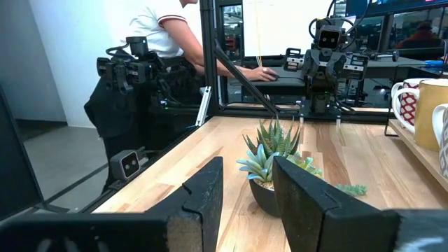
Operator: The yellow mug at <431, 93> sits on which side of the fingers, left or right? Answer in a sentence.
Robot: Relative to the gripper, the yellow mug at <431, 93> is on the right.
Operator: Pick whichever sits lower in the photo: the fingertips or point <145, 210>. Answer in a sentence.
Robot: Point <145, 210> is lower in the photo.
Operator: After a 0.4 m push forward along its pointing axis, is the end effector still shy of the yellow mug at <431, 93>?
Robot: No.
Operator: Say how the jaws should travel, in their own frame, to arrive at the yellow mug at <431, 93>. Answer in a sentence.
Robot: The TCP reaches the yellow mug at <431, 93> after a tool-frame translation of 0.339 m right, 0.027 m down and 0.288 m forward.
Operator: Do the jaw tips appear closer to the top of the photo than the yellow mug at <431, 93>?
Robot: No.
